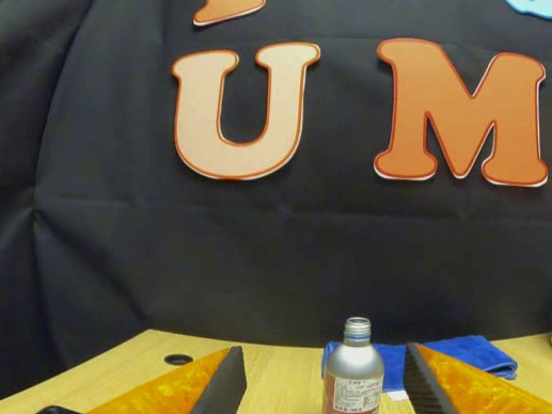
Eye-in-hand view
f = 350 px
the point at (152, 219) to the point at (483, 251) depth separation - 3.3in
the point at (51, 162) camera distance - 24.5in
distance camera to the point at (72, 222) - 24.2in
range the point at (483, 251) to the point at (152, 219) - 23.5in
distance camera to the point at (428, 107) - 20.2in
